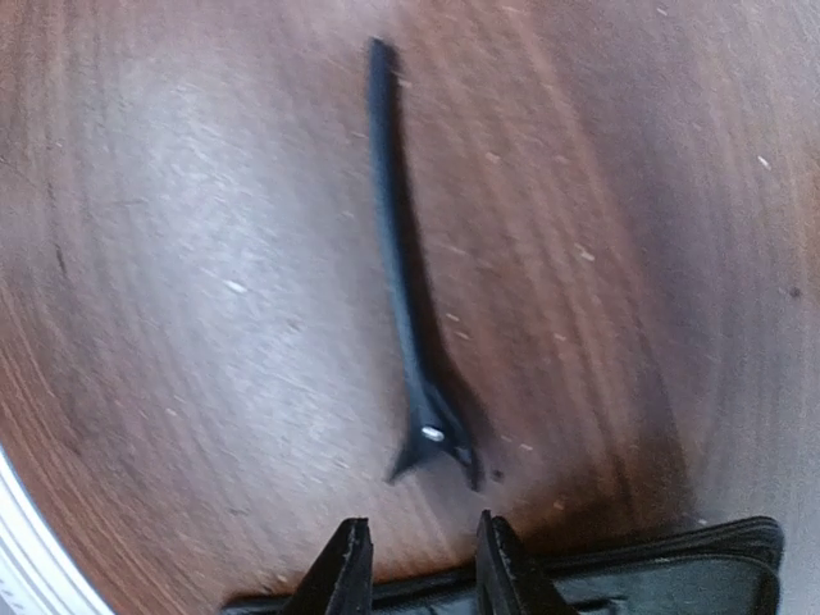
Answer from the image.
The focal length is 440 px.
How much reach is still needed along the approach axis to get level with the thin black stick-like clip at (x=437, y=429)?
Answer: About 1.2 in
